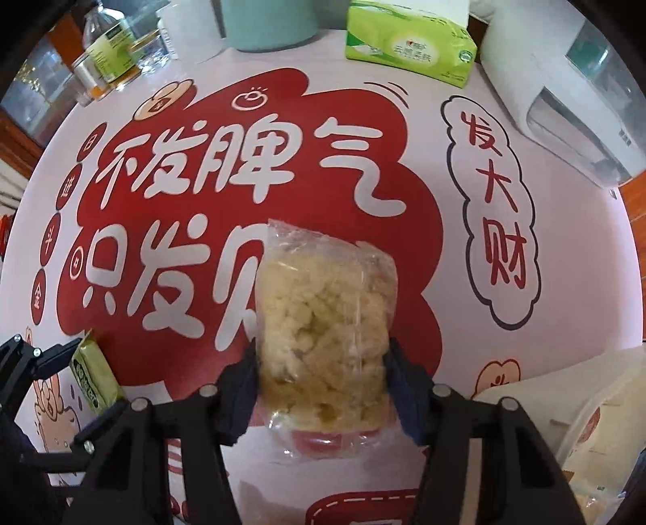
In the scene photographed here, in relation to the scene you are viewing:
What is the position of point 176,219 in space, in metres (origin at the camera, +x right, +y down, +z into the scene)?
(-0.098, -0.039, 0.141)

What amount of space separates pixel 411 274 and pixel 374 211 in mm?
43

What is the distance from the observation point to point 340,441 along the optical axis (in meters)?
0.098

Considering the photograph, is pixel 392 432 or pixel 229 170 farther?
pixel 229 170

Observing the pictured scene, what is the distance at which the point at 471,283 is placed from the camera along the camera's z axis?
0.434 feet

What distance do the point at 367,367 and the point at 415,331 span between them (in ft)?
0.146

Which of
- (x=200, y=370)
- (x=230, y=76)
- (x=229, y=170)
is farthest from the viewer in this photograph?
(x=230, y=76)

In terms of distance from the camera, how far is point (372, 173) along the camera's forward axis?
0.482 ft

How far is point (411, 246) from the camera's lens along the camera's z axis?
0.448 feet

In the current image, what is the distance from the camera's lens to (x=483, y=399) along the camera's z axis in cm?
10.8

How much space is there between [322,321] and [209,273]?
0.252 feet

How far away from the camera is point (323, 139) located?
0.153 meters

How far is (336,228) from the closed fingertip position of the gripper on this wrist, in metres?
0.065

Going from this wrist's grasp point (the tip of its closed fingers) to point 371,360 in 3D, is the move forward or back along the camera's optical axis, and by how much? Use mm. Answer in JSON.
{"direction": "back", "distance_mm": 32}

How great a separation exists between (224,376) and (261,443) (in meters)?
0.061

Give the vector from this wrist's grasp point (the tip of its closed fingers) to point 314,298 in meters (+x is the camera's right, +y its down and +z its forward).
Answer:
(-0.005, -0.028, -0.027)

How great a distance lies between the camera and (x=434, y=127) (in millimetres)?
158

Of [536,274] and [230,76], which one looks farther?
[230,76]

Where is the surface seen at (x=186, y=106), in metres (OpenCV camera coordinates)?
(-0.132, -0.165, 0.167)

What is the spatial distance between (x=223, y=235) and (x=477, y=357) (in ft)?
0.560

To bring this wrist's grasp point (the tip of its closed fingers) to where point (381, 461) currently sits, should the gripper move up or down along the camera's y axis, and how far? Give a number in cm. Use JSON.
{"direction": "down", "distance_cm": 6.9}

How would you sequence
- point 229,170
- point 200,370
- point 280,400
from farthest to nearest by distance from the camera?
1. point 229,170
2. point 200,370
3. point 280,400

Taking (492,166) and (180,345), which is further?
(492,166)

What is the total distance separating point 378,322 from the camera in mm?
101

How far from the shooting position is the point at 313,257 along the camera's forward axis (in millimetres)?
108

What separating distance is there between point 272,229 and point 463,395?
14.6cm

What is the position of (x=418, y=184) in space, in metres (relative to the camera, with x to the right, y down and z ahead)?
(0.062, -0.061, 0.146)
